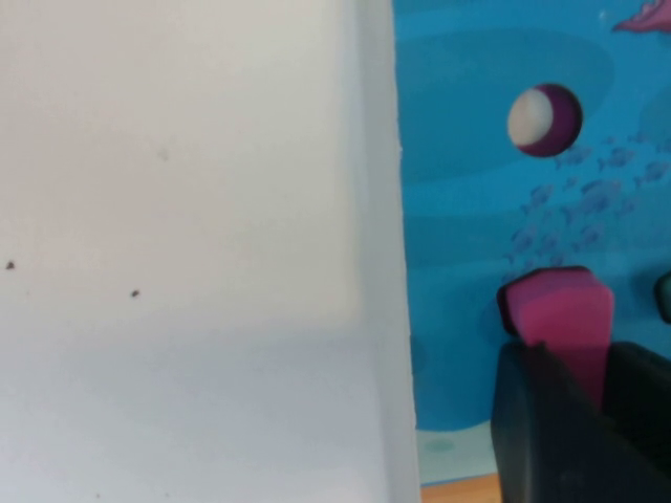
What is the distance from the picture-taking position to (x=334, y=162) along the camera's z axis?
0.383ft

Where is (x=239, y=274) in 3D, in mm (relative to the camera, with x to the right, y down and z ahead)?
(-19, 3, 125)

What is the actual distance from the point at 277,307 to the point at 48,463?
0.061m

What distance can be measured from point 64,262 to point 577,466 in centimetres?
10.1

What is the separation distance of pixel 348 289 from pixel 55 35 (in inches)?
2.85

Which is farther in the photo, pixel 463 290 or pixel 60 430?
pixel 60 430

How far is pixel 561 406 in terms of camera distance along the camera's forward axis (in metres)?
0.087

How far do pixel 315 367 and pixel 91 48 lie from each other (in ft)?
0.241

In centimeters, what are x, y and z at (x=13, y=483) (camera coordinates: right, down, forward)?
(-7.1, 4.9, 14.0)

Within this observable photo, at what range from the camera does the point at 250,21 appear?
116 mm

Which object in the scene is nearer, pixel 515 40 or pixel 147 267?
pixel 515 40

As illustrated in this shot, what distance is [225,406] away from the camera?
0.132 meters

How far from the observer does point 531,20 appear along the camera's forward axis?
10.5cm

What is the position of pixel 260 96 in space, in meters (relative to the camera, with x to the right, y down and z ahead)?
(-0.014, -0.030, 0.118)

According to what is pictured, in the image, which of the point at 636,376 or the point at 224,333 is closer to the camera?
the point at 636,376

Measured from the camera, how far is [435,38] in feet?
0.345

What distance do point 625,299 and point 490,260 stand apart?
25 millimetres

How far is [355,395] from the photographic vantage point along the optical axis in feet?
0.418

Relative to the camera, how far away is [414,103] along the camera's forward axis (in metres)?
0.108

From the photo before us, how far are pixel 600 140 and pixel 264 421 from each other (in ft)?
0.273

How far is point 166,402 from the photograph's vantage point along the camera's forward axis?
0.434 ft
